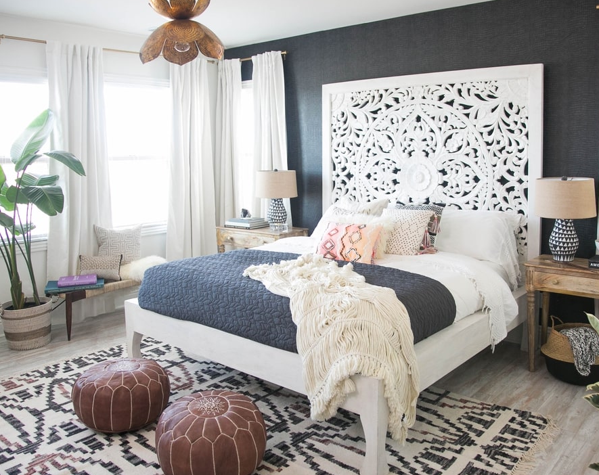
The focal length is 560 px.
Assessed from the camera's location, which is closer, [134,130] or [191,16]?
[191,16]

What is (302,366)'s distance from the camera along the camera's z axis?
8.83 ft

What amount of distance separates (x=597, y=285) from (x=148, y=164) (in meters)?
4.06

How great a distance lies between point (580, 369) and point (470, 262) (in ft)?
2.91

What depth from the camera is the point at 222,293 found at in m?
3.11

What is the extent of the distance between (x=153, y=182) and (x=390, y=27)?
2671 mm

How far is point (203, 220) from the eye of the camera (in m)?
5.80

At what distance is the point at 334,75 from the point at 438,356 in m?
2.99

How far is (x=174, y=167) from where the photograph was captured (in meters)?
5.50

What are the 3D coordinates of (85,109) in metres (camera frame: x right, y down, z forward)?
(-1.83, -1.10, 4.82)

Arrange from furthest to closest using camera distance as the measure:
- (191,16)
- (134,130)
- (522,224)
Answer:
(134,130) → (522,224) → (191,16)

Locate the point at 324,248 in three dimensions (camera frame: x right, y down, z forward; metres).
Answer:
(0.17, 0.08, 3.87)

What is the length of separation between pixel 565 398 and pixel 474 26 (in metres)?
2.65

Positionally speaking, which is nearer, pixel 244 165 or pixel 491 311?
pixel 491 311

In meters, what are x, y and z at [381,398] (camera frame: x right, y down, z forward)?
(0.35, 0.69, 2.42)

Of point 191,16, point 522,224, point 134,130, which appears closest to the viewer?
point 191,16

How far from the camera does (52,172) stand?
4.62 m

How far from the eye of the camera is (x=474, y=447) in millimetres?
2680

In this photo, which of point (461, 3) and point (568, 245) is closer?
point (568, 245)

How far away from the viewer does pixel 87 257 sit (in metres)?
4.73

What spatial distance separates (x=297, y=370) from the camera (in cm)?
273

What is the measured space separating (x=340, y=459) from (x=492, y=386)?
4.13 ft

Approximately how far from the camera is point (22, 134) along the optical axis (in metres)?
4.19
